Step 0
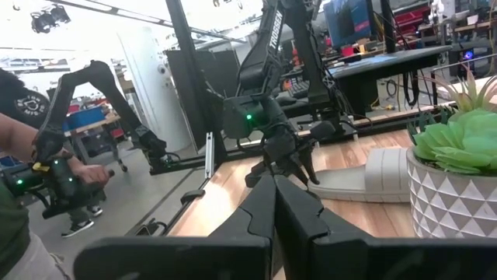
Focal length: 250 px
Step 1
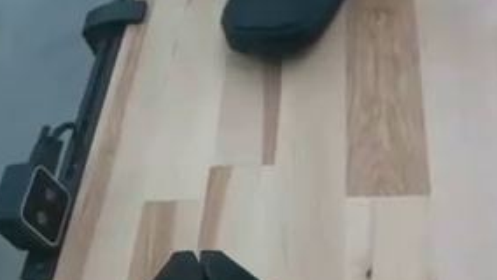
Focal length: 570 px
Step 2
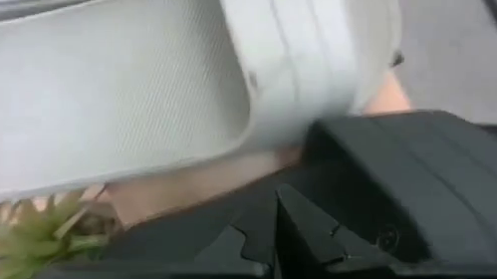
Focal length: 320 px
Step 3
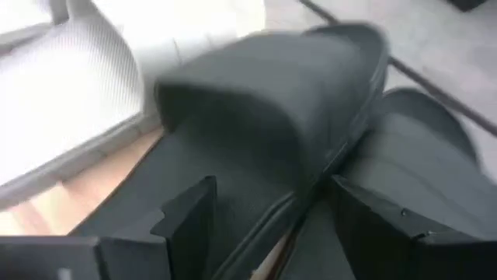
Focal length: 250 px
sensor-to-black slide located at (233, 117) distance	118 millimetres
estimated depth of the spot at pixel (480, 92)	1573 millimetres
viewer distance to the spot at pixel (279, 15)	1734 millimetres
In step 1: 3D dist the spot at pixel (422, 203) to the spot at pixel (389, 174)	27 millimetres
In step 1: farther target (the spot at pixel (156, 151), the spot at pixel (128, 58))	the spot at pixel (128, 58)
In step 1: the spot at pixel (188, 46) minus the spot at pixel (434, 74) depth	71 millimetres
